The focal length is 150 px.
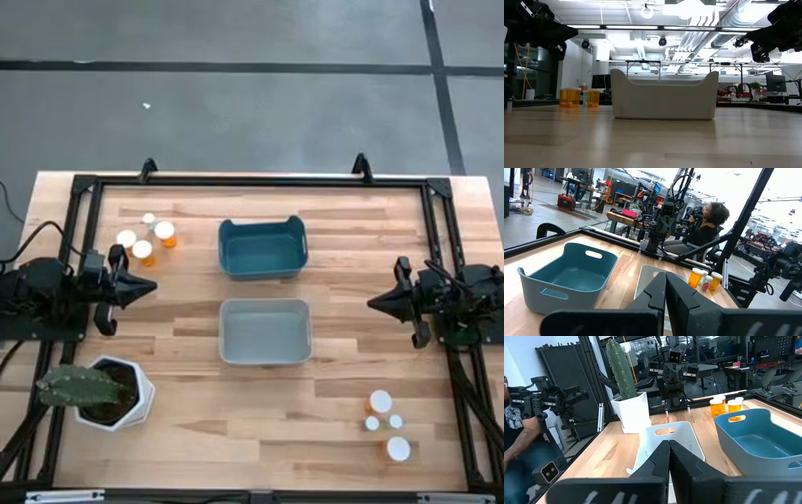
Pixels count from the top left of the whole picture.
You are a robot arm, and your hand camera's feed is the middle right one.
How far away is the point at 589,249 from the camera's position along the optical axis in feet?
1.42

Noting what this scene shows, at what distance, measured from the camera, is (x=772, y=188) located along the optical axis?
3.74 meters

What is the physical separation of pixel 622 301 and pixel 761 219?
14.830 feet

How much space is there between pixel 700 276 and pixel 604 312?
604 millimetres

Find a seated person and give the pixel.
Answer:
(709, 226)

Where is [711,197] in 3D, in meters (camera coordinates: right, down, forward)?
(1.779, -1.716, 4.640)

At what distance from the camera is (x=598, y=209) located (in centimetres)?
538.2

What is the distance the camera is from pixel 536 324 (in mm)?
257

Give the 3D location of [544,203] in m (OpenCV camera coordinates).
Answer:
(-3.392, -1.528, 4.612)

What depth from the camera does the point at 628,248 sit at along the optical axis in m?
0.78

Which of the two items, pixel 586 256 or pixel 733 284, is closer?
pixel 586 256

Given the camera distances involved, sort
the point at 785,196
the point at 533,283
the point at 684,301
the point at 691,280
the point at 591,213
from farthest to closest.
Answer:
the point at 591,213
the point at 785,196
the point at 691,280
the point at 533,283
the point at 684,301

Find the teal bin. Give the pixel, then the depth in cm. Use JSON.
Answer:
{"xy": [569, 283], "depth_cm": 38.0}

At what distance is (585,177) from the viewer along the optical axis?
4.79 metres

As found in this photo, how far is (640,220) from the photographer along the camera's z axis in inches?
70.46

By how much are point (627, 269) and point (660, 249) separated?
0.28 metres

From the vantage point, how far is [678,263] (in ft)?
2.58

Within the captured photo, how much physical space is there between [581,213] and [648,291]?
18.579 feet

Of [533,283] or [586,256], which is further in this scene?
[586,256]
